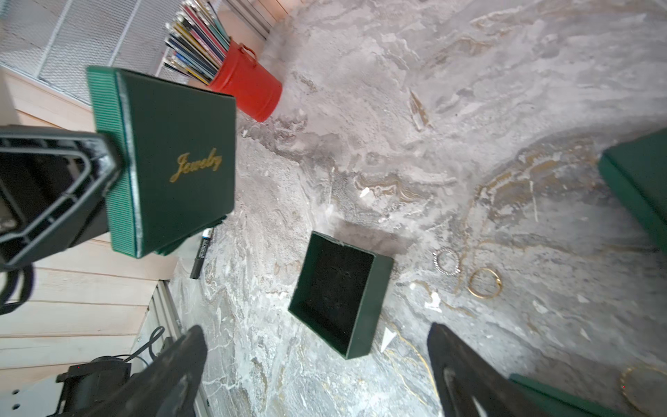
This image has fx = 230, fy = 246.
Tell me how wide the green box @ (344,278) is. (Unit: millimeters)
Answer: 87 mm
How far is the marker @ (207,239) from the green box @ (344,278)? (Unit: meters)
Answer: 0.38 m
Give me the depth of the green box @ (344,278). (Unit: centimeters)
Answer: 22 cm
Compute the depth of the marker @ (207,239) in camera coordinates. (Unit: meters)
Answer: 0.49 m
